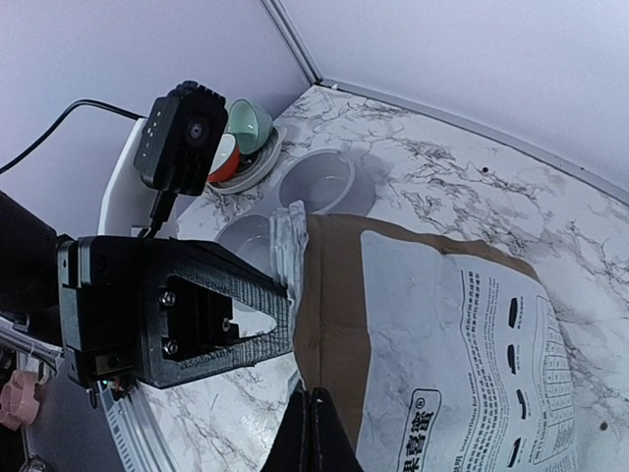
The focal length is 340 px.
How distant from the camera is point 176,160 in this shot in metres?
0.15

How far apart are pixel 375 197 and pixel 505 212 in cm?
19.9

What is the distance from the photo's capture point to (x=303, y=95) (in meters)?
0.77

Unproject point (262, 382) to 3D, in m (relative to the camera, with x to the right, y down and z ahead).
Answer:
(-0.060, 0.204, 0.434)

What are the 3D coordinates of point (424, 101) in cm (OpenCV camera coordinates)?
(22.6, -25.3, 59.1)

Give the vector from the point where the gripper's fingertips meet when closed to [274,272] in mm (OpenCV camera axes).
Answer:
(-13, -37, 37)

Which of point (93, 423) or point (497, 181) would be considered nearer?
point (497, 181)

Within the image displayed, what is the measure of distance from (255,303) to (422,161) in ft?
1.51

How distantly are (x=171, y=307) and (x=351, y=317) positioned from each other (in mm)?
73

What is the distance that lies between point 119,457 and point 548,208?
2.631ft

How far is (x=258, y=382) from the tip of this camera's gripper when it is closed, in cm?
38.2

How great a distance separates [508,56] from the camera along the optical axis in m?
0.36

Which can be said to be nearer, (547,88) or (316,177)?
(547,88)

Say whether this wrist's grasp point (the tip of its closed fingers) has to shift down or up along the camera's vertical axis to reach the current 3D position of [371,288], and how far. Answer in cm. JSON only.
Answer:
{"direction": "up", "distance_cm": 2.9}

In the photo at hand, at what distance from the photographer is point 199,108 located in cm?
14.8

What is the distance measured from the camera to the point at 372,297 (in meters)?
0.13

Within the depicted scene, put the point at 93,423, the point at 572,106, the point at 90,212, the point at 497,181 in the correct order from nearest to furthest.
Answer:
the point at 572,106, the point at 497,181, the point at 93,423, the point at 90,212

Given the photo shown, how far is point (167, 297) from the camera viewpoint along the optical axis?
5.19 inches

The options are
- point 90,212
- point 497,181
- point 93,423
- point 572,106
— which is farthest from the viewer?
point 90,212

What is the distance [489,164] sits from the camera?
451mm

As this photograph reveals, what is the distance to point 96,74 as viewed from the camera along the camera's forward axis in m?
0.53

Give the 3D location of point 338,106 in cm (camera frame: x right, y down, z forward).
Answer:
(6.9, -27.0, 68.7)

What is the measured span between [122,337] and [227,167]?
0.57 metres

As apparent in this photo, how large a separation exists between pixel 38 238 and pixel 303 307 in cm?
16.2

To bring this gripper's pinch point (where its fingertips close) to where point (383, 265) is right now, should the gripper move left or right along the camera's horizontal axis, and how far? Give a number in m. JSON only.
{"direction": "right", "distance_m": 0.032}

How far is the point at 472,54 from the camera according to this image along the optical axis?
1.347 feet
